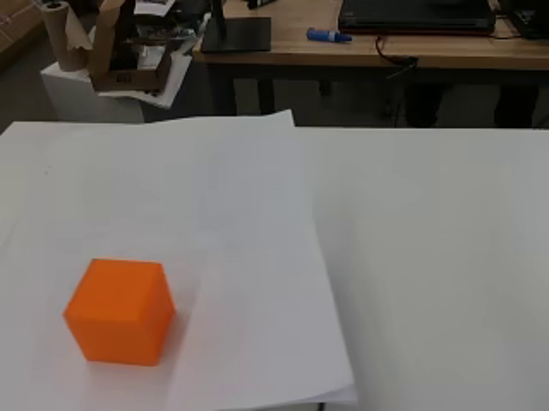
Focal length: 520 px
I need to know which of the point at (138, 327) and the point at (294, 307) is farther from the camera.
The point at (294, 307).
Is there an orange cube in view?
Yes.
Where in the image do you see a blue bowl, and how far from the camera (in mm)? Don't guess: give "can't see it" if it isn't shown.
can't see it
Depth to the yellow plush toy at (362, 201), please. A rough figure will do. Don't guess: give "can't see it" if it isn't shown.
can't see it
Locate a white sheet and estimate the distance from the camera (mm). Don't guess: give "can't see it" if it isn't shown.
(232, 257), 346mm
